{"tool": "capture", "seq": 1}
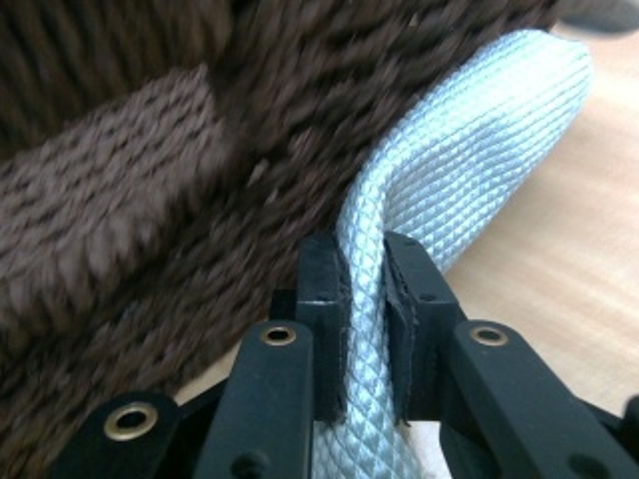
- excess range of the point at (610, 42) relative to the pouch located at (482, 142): 3.6 in.
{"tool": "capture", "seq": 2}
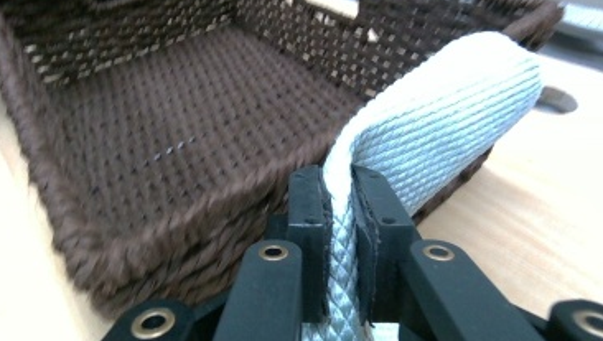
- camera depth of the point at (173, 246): 5.1 in.
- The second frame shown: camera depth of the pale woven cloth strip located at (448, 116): 5.1 in.
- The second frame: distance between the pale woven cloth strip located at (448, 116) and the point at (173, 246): 4.3 in.
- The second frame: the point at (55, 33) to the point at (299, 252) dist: 15.8 in.
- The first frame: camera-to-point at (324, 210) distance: 4.7 in.
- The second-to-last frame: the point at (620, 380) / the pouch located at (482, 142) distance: 3.1 in.
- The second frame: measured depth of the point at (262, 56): 15.8 in.
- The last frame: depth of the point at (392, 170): 5.2 in.
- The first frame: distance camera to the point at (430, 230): 4.8 in.
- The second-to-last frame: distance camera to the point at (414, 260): 3.4 in.
